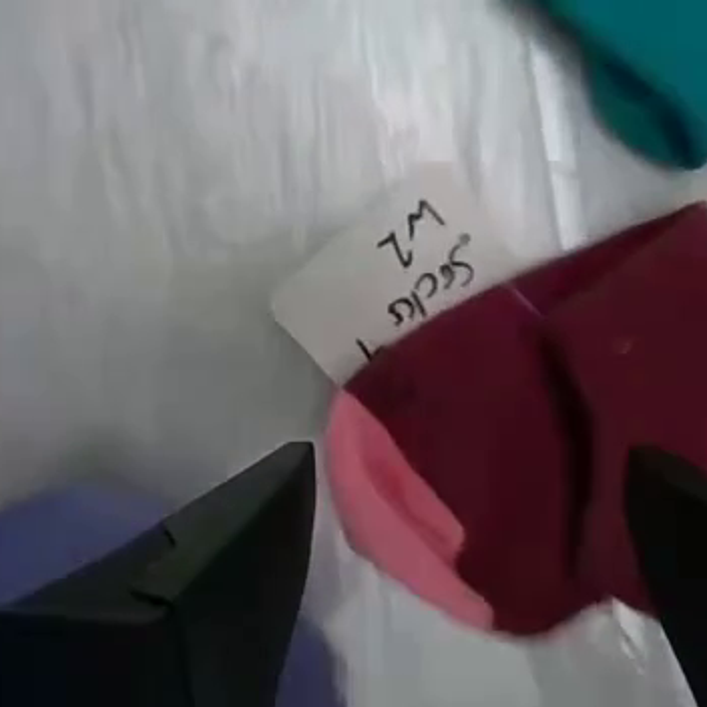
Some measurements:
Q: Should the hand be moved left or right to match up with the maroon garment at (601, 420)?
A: It's right for the maroon garment at (601, 420).
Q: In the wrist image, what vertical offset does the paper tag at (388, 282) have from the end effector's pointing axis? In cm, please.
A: 2.2 cm up.
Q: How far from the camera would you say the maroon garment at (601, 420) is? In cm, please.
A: 14.3 cm from the camera.
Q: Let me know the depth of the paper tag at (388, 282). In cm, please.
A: 14.3 cm or so.
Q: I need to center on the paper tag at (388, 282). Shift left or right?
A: It's left for the paper tag at (388, 282).
